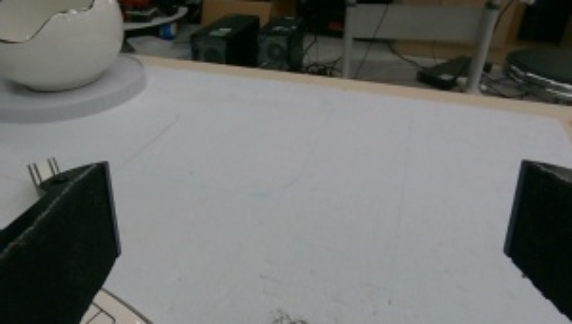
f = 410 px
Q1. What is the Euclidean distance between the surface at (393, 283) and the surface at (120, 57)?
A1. 39.7 cm

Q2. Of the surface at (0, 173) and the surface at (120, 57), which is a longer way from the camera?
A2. the surface at (120, 57)

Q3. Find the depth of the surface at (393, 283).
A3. 21.3 cm

